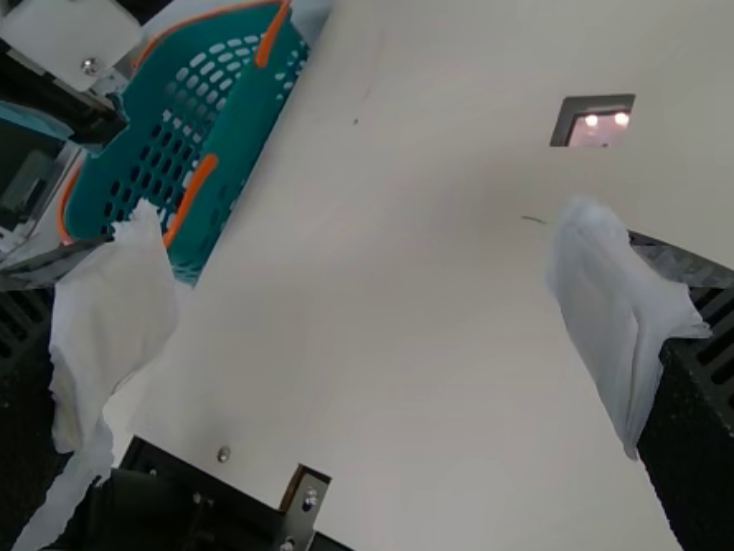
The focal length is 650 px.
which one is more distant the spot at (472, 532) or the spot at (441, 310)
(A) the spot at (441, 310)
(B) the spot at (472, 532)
A

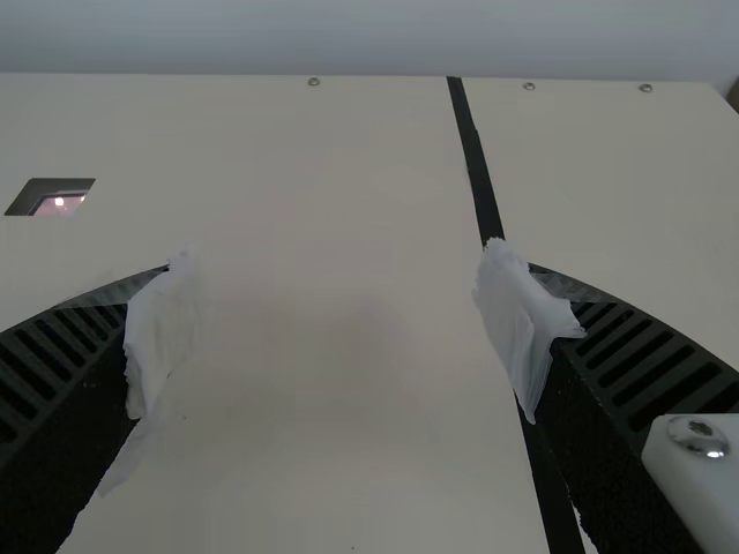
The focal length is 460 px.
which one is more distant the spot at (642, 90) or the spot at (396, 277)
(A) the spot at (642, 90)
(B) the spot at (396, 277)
A

